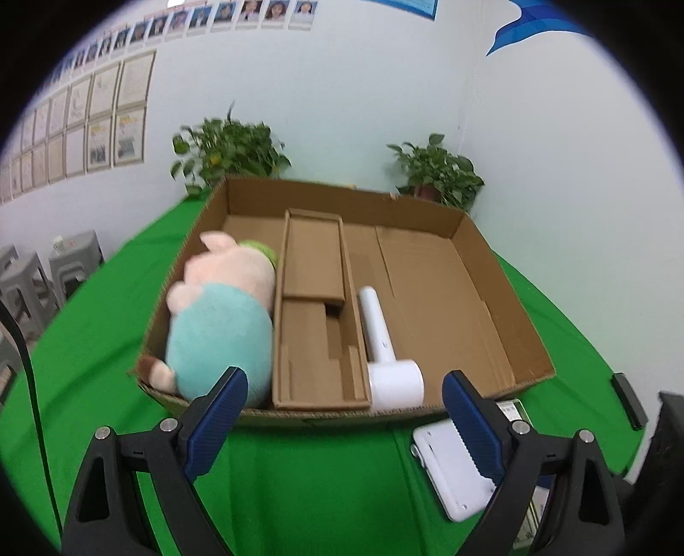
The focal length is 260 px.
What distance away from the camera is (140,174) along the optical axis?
1022 mm

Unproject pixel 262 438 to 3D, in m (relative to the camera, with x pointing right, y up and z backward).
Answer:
(-0.079, -0.139, -0.221)

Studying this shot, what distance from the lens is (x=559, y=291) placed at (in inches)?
23.91

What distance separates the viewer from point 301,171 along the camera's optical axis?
1194 mm

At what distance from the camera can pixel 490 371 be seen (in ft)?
1.061

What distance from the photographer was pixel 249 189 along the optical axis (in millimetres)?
416

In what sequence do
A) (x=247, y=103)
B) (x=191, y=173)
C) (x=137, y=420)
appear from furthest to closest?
(x=247, y=103) → (x=191, y=173) → (x=137, y=420)

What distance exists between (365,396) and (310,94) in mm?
1285

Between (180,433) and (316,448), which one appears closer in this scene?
(180,433)

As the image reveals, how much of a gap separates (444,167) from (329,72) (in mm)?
703

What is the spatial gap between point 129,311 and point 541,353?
605 mm

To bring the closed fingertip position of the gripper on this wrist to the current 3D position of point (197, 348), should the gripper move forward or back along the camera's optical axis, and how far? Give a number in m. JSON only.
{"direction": "forward", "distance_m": 0.036}

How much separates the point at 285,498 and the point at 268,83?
4.641ft

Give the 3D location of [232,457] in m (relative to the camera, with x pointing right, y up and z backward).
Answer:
(-0.104, -0.151, -0.197)

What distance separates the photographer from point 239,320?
0.632 ft

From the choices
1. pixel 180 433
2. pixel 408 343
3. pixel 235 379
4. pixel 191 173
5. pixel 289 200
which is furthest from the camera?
pixel 191 173

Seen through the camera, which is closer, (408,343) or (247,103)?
(408,343)

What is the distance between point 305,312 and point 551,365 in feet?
1.071

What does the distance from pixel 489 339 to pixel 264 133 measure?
118.5cm

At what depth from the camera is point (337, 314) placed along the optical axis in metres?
0.326

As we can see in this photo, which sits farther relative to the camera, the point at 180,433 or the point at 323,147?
the point at 323,147

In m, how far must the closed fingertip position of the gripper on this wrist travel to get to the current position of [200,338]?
0.111

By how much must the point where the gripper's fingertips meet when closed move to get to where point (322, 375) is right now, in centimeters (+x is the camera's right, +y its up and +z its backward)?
(-2.0, -4.1, -11.2)

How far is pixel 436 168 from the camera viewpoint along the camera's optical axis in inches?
39.60

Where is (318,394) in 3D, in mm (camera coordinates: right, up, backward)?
(-23, -90, -226)

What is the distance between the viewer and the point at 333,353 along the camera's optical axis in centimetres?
29.1

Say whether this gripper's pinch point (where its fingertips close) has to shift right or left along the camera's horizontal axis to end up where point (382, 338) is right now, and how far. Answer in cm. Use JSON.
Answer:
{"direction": "right", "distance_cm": 4.3}
